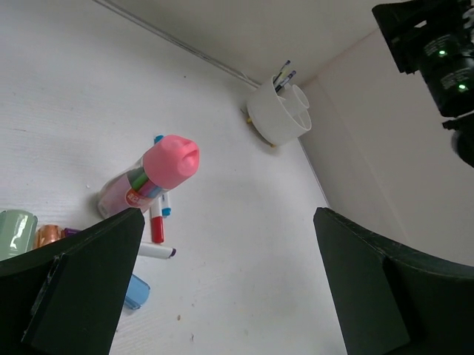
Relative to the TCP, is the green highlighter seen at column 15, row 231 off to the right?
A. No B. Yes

A

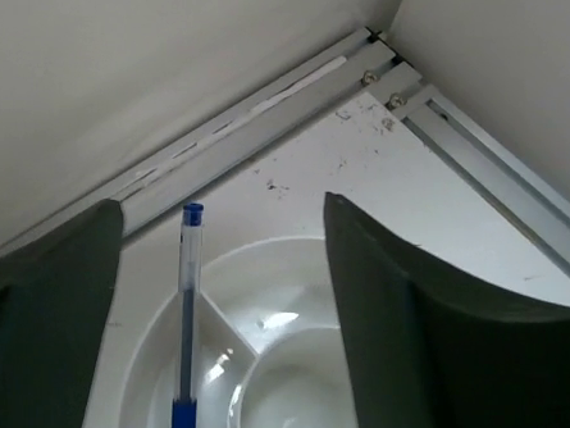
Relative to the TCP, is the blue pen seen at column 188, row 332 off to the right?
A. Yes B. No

B

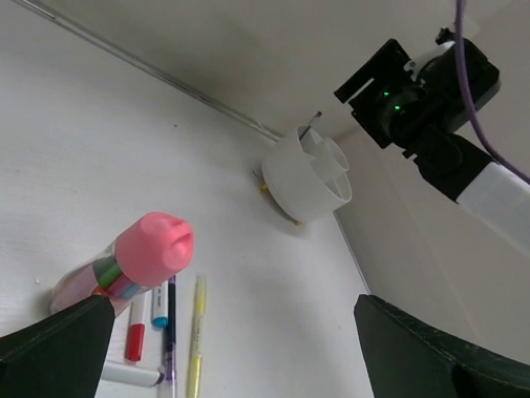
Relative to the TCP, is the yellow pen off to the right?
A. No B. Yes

A

